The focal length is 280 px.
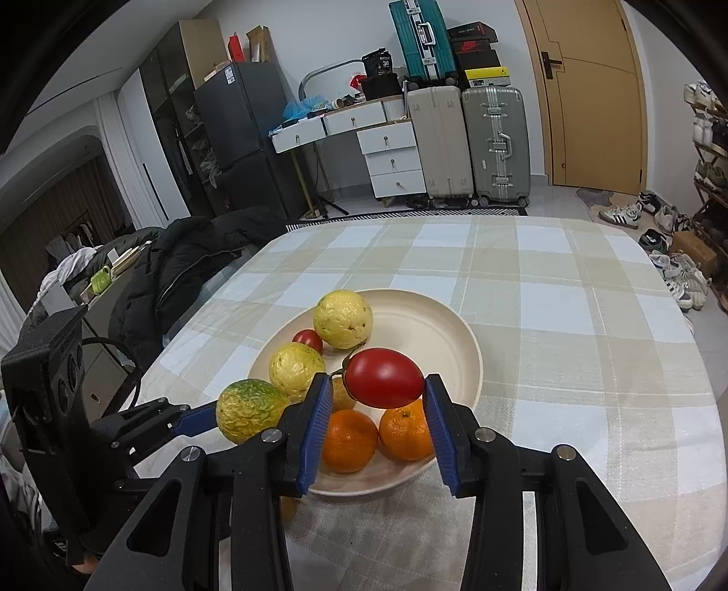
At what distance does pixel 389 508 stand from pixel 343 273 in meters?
0.313

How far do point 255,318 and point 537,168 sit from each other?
2650 millimetres

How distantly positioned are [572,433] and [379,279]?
0.287 metres

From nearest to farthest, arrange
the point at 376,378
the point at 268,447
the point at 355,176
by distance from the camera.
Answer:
the point at 268,447 < the point at 376,378 < the point at 355,176

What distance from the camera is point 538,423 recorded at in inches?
6.88

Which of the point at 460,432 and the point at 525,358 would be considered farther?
the point at 525,358

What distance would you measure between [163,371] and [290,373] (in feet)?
0.940

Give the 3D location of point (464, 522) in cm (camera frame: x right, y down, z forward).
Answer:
(5.7, 13.5, 13.8)

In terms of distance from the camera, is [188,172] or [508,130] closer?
[508,130]

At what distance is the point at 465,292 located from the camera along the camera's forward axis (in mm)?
308

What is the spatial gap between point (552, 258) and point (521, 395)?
0.222 metres

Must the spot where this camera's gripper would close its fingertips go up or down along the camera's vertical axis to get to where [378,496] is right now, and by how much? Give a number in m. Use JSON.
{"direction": "down", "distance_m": 0.091}

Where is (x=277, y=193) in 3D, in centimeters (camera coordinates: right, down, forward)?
(-89.0, -109.0, 222.4)

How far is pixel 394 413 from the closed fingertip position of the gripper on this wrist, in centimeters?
5.5

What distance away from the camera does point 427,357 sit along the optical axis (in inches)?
9.66

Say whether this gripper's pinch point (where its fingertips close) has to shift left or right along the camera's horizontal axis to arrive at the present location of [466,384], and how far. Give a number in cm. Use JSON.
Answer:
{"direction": "right", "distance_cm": 6.8}

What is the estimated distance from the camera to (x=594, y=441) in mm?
146

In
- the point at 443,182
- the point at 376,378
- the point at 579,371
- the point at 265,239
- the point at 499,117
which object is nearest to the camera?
the point at 376,378

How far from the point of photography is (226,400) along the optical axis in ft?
0.525

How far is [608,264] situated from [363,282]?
348 millimetres

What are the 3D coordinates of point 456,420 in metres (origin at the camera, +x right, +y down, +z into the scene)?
(0.026, 0.035, 0.086)

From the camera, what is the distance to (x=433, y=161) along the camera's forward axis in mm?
1915

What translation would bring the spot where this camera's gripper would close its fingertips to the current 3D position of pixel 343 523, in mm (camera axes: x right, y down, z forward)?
(-25, 109, 25)

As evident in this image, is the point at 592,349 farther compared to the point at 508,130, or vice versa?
the point at 508,130

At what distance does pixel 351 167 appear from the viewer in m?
2.462

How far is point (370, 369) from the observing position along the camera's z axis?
11.9 centimetres

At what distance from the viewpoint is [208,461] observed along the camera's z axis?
0.065 m
